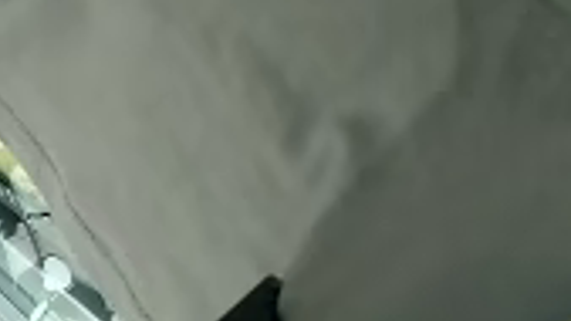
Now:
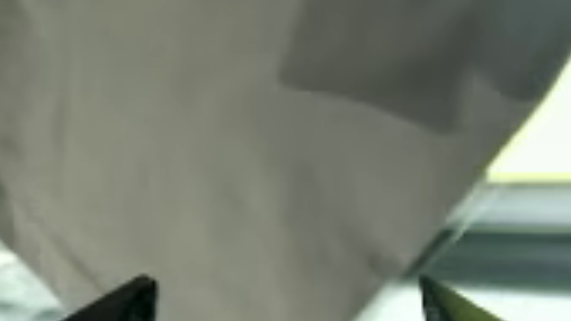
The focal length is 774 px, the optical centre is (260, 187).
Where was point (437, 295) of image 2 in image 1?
on the gripper
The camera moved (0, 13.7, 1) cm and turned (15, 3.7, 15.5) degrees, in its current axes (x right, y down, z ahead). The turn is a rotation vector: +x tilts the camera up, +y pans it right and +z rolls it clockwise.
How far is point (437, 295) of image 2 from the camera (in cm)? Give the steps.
In image 1: it moves with the camera, so can't triangulate
Depth ≈ 15.3 cm
